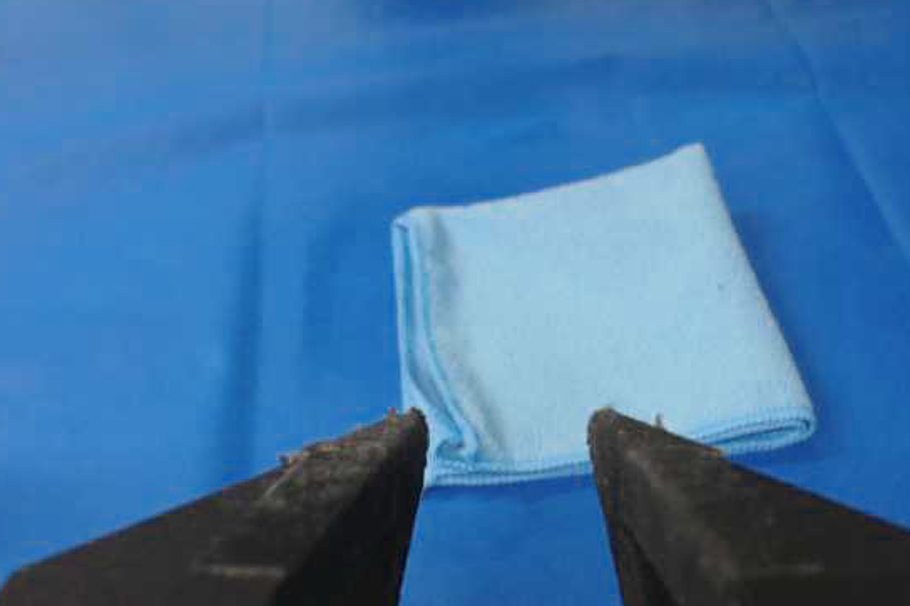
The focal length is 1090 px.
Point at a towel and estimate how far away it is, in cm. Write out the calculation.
Pixel: (562, 303)
Edges: (402, 372), (759, 290)
Size in pixels = √((759 - 402)² + (372 - 290)²) = 366 px
Actual size ≈ 14.0 cm
Depth = focal length · actual size / size in pixels = 1090 · 14.0 / 366 = 41.7 cm
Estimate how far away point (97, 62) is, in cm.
61.4
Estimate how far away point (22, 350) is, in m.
0.453
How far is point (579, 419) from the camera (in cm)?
39.6
